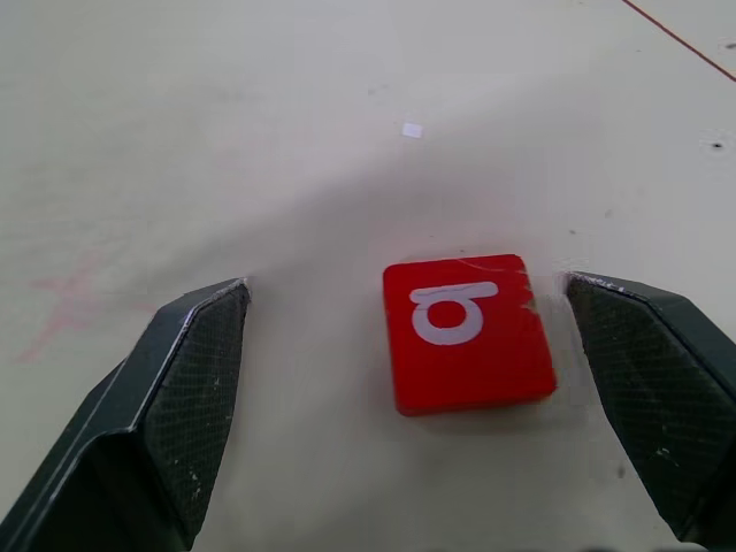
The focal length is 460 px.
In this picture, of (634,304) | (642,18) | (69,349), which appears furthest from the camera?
(642,18)

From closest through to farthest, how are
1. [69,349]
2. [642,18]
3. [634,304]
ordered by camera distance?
[634,304]
[69,349]
[642,18]

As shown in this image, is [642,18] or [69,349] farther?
[642,18]

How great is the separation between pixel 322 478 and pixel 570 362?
5.8cm

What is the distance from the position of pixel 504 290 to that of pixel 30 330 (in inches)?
4.31

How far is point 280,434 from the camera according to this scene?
9.2cm

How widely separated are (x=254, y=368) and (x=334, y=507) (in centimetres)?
3.3

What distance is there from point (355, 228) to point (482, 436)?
0.187 ft

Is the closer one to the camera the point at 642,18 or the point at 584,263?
the point at 584,263

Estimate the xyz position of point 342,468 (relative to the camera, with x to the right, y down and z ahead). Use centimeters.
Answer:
(-0.4, 3.8, 8.9)

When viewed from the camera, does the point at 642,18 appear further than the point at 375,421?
Yes

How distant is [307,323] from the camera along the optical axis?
10.4cm

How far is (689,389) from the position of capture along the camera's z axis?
6.3 cm

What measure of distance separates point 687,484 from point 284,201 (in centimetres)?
10.0

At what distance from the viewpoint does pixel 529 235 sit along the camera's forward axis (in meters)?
0.113

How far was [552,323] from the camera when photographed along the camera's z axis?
104 millimetres

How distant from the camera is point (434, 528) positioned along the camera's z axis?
0.083m

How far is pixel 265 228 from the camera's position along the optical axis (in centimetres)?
11.7

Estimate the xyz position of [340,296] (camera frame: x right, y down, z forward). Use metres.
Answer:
(-0.005, 0.005, 0.107)

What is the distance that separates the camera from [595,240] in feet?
0.367

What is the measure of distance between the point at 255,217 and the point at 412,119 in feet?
0.178

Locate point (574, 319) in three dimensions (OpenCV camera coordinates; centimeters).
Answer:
(4.8, 1.0, 10.3)

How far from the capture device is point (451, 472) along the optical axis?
0.088m
